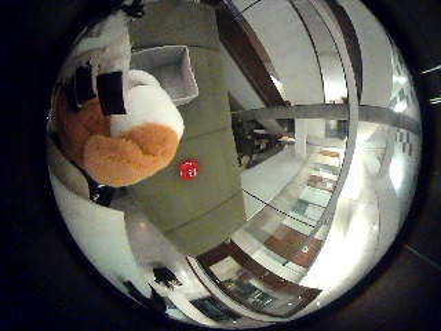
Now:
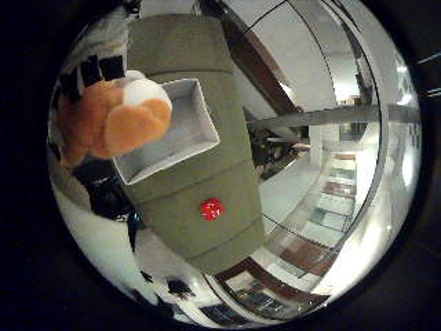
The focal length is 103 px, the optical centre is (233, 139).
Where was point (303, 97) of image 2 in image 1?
[292, 91]
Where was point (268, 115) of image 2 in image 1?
[256, 105]
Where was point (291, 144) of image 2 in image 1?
[277, 137]
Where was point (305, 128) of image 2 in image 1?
[292, 123]
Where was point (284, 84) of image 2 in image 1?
[274, 78]
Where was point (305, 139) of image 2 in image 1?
[291, 133]
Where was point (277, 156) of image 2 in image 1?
[263, 147]
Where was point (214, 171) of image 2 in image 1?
[193, 133]
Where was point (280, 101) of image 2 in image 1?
[269, 93]
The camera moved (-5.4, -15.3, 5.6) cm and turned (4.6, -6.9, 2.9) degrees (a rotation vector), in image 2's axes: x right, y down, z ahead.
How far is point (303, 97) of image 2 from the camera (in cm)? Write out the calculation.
Same point in image 1: (292, 91)
Lens distortion: too large to triangulate
Depth: about 347.2 cm
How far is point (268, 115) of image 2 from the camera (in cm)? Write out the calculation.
Same point in image 1: (256, 105)
Lens distortion: small
With the camera's turn undone = (256, 105) rotated by (-4.6, 6.9, -2.9) degrees = (267, 112)
Disparity in y = 112 - 115 = -3 px, too small to triangulate
Depth: about 531.9 cm
